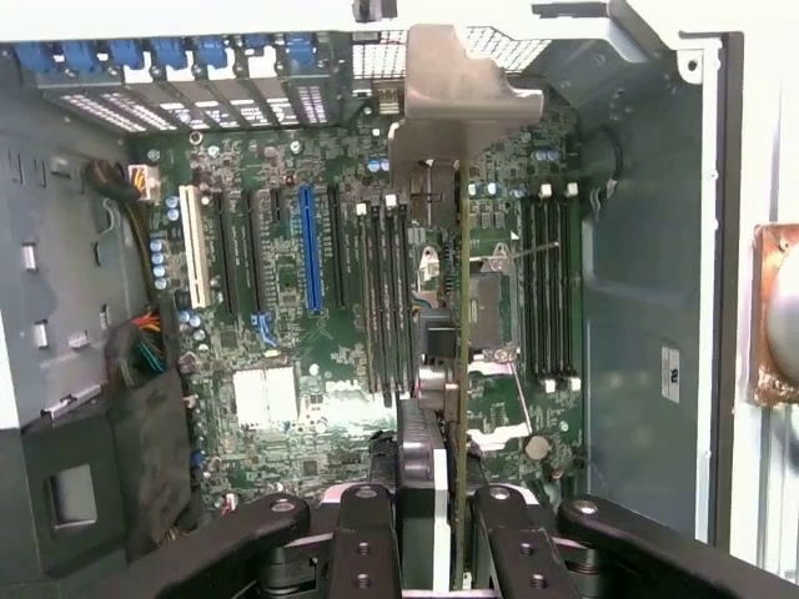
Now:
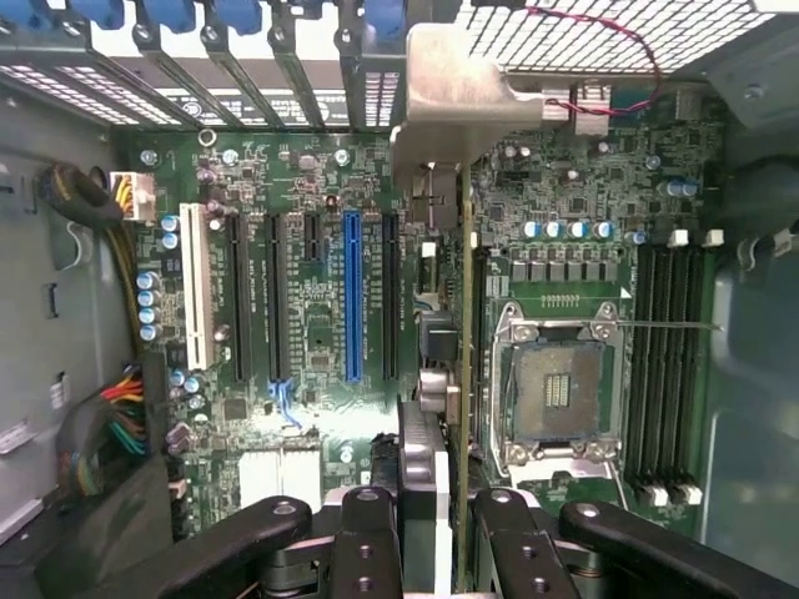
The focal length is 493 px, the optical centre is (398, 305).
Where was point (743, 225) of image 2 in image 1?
[593, 179]
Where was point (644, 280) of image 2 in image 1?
[526, 224]
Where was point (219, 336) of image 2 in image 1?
[213, 283]
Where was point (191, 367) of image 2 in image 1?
[194, 306]
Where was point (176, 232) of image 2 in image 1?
[177, 208]
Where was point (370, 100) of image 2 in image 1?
[306, 104]
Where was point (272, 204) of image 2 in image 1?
[246, 184]
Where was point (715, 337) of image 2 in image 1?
[585, 264]
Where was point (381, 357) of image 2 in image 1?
[334, 293]
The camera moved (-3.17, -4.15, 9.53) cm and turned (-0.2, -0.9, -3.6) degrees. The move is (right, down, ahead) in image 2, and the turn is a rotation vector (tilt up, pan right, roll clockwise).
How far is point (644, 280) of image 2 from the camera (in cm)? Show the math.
Same point in image 1: (526, 224)
Lens distortion: small
With the camera's turn undone = (526, 224) rotated by (0.2, 0.9, 3.6) degrees = (539, 230)
Disparity in x = 539 - 644 = -105 px
Pixels from centre = 539 - 398 = 141 px
Depth = (focal length * move right - pixels from centre * move ahead) / disparity = (493 * (-3.17) - 141 * 9.53) / (-105) = (-1562.81 - 1343.73) / (-105) = -2906.54 / (-105) = 27.7 cm
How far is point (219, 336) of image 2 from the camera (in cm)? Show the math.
Same point in image 1: (213, 283)
Lens distortion: small
With the camera's turn undone = (213, 283) rotated by (0.2, 0.9, 3.6) degrees = (224, 270)
Disparity in y = 270 - 336 = -66 px
Pixels from centre = 270 - 305 = -35 px
Depth = (focal length * move down - pixels from centre * move ahead) / disparity = (493 * (-4.15) - (-35) * 9.53) / (-66) = (-2045.95 - (-333.55)) / (-66) = -1712.4 / (-66) = 25.9 cm
